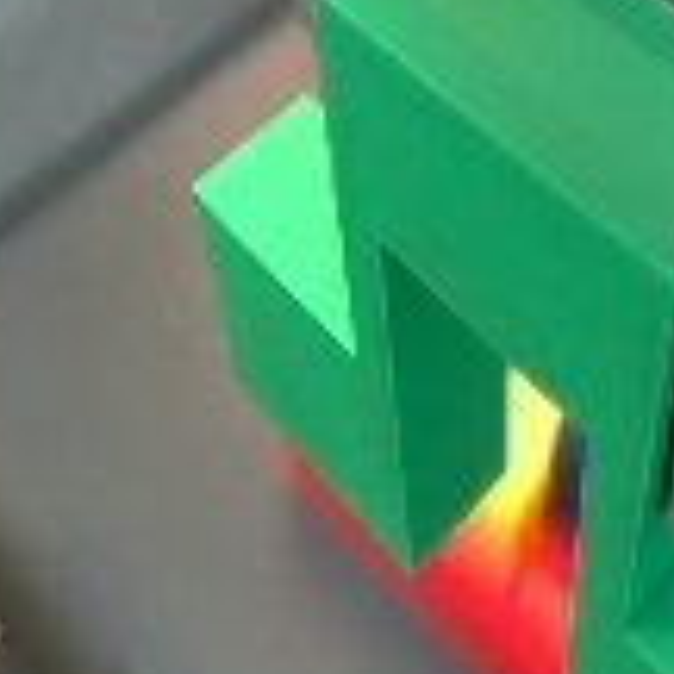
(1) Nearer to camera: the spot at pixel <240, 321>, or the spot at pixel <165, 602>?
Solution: spot at pixel <240, 321>
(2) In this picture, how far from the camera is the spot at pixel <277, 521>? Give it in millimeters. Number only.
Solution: 473
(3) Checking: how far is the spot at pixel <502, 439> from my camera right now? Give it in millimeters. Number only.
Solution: 209
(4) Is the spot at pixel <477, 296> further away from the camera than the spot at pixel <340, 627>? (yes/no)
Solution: no
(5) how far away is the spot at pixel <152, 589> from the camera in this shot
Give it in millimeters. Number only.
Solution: 462
